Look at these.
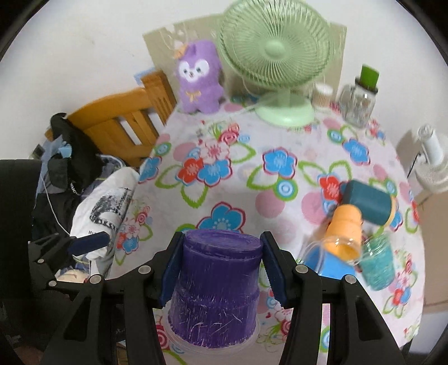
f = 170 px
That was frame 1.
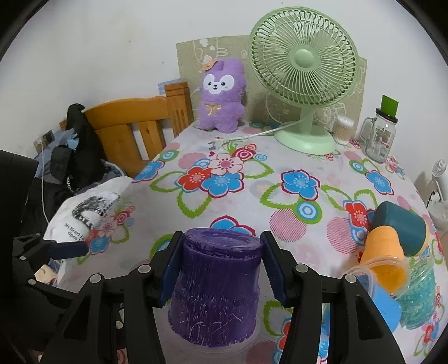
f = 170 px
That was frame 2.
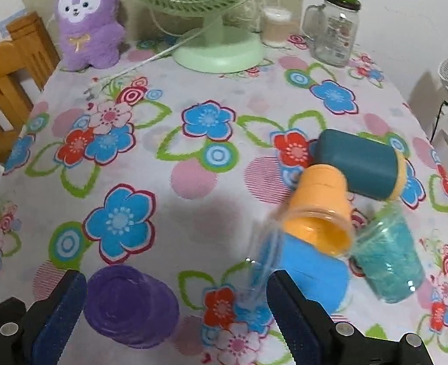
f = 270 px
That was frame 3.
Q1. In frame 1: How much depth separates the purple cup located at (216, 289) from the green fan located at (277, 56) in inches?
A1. 5.3 inches.

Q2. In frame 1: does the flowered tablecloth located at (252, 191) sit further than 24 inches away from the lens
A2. No.

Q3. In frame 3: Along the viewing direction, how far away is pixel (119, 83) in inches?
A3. 16.4 inches.

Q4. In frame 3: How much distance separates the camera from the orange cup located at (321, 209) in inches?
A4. 8.2 inches.

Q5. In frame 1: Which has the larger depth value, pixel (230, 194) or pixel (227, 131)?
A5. Pixel (227, 131).

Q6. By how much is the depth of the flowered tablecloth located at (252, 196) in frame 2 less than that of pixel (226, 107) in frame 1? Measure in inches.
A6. 8.1 inches.

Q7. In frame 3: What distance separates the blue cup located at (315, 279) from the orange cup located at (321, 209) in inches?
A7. 2.2 inches.

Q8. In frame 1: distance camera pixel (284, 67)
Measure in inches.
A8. 9.2 inches.

